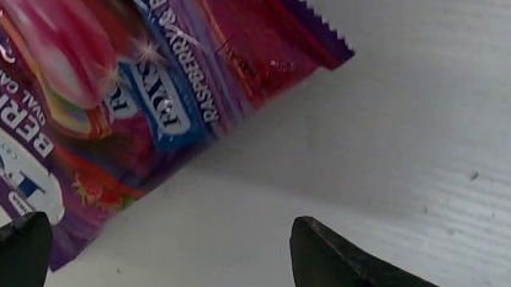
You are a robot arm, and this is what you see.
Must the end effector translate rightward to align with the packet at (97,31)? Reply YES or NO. NO.
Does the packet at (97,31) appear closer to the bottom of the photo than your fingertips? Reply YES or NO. NO.
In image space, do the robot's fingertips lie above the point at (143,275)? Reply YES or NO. YES.
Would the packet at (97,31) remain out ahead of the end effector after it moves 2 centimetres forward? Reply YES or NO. YES.
